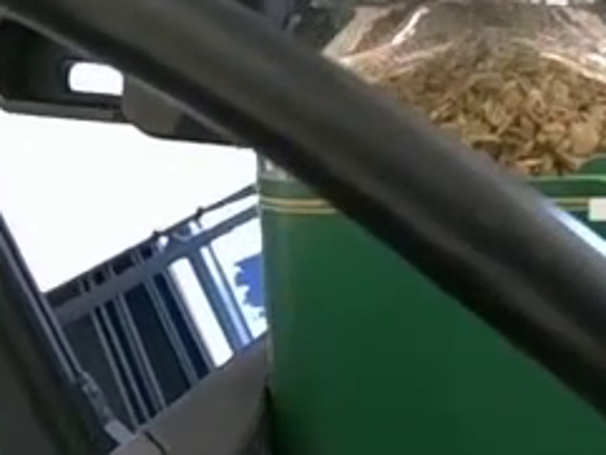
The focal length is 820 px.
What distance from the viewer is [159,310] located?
3279 mm

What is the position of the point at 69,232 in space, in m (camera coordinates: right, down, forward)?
(-0.837, 0.018, 3.056)

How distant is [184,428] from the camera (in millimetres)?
77

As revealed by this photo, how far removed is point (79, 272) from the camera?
3064mm

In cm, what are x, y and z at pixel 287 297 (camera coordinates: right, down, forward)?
(-0.1, 0.7, 8.1)

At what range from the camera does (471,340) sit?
7.4 cm

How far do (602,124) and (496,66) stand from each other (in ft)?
0.037

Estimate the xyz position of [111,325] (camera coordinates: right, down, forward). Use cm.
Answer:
(-70.4, 36.7, 313.8)

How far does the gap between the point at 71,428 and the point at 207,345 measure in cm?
281.1

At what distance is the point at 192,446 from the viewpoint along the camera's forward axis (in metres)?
0.073

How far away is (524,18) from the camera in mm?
75

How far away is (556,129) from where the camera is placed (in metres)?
0.072

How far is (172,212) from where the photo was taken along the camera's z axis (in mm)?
3345

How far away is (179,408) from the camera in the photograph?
0.266ft

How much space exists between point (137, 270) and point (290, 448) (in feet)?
10.528

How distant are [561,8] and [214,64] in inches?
1.57

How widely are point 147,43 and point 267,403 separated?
0.150 ft
